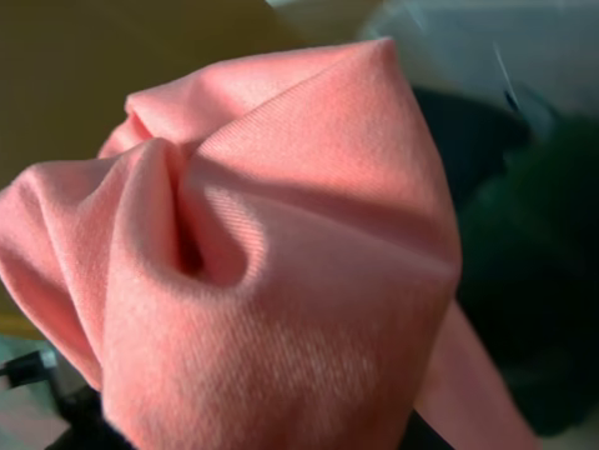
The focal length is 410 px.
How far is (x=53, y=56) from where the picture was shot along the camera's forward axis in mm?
691

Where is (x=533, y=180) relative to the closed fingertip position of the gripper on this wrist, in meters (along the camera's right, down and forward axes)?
(0.156, -0.064, 0.172)

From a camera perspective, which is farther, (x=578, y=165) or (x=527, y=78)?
(x=527, y=78)

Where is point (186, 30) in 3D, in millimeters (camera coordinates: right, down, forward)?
(-224, -385, 797)

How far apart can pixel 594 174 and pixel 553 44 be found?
8.9 centimetres

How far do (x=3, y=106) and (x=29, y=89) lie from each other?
51mm

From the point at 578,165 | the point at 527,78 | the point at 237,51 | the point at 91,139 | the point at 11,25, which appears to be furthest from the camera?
the point at 237,51

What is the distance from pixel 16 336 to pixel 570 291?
3.066ft

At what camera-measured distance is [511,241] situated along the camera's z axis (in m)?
0.268

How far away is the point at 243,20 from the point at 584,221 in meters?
0.789

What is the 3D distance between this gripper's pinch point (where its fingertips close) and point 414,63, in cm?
32.0

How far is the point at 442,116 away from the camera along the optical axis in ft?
1.109

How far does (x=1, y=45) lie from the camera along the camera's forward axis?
2.134 feet

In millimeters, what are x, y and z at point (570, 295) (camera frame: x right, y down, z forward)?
(175, 46, 259)

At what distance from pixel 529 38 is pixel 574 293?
0.171 meters

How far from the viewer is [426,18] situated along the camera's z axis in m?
0.314

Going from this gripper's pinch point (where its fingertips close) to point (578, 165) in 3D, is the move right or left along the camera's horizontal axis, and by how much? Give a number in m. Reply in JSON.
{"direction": "right", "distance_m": 0.186}

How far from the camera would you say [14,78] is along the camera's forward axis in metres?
0.671

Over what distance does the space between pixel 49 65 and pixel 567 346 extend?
2.701 ft

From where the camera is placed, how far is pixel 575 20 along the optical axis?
23.6 cm

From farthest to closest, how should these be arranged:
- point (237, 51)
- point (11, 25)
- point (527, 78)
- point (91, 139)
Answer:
point (237, 51), point (91, 139), point (11, 25), point (527, 78)

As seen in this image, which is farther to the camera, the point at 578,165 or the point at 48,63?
the point at 48,63

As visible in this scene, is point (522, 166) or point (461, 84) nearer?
point (522, 166)

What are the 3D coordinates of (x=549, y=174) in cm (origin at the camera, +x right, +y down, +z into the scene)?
(16.6, -3.4, 26.7)

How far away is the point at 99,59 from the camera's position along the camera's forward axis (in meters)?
0.730

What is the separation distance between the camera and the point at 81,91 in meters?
0.729
